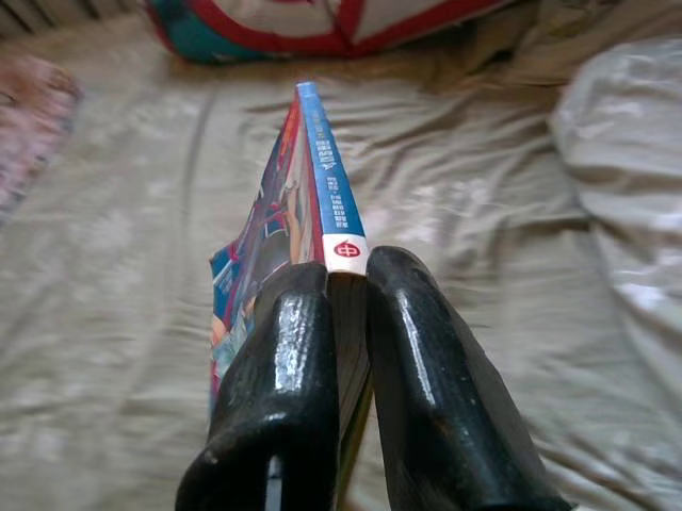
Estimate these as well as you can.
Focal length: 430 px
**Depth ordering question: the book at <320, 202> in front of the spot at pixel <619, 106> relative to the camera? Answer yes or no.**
yes

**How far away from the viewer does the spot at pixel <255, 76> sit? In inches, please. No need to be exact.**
33 in

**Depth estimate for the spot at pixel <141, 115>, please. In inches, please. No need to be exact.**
33 in

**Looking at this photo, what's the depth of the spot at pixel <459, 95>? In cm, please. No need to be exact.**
65 cm

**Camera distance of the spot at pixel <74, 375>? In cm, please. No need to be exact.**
47 cm

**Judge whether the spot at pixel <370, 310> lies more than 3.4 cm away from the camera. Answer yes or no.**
yes

